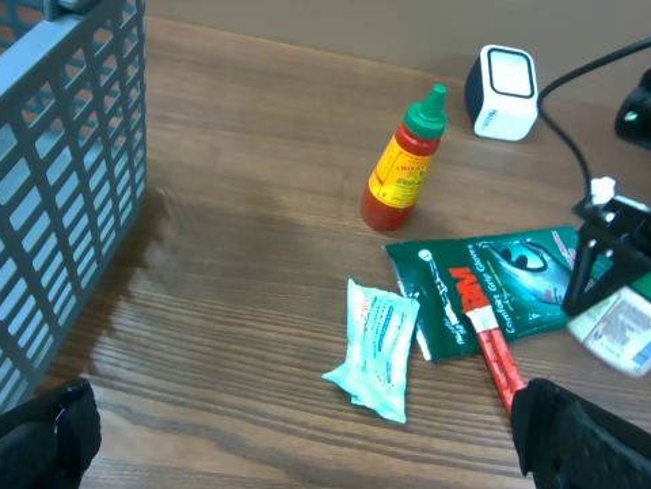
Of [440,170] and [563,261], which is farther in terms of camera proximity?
[440,170]

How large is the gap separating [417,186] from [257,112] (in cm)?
26.8

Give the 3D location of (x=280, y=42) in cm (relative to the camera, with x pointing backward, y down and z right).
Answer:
(-72.9, -33.5, -7.6)

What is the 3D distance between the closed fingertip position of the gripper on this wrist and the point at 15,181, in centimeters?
21.9

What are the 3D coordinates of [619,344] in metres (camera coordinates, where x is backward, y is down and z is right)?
(-0.349, 0.078, 0.230)

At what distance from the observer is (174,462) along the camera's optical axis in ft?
1.141

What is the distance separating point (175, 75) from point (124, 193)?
0.306 meters

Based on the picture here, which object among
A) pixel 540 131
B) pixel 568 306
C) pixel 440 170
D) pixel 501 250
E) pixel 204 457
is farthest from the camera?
pixel 540 131

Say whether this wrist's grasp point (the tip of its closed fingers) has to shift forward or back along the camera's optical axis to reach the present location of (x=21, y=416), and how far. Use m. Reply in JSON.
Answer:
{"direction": "back", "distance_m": 0.023}

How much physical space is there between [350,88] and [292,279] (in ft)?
1.195

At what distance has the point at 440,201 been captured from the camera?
582mm

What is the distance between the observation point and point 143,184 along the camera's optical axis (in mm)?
443

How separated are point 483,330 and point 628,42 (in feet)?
1.899

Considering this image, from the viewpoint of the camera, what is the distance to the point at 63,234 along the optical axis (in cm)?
30.1

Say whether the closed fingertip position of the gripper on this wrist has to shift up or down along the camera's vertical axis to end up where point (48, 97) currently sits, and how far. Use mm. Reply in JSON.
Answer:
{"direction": "up", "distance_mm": 120}

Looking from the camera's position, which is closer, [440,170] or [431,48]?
[440,170]

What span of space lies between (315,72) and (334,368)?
48.0 cm

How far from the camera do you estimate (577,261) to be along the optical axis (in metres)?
0.384

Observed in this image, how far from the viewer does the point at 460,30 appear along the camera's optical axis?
2.321 ft

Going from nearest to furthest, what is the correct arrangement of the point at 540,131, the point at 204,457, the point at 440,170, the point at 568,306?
the point at 204,457
the point at 568,306
the point at 440,170
the point at 540,131

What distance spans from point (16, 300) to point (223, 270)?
0.209 meters

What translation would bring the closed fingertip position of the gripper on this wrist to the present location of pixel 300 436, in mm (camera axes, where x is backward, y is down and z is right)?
(-284, 132, -18)

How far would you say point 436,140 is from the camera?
434 mm

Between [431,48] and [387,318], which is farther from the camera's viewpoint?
[431,48]

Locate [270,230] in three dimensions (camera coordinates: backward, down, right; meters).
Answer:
(-0.500, -0.016, -0.063)

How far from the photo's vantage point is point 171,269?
17.55 inches

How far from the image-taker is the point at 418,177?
0.468 metres
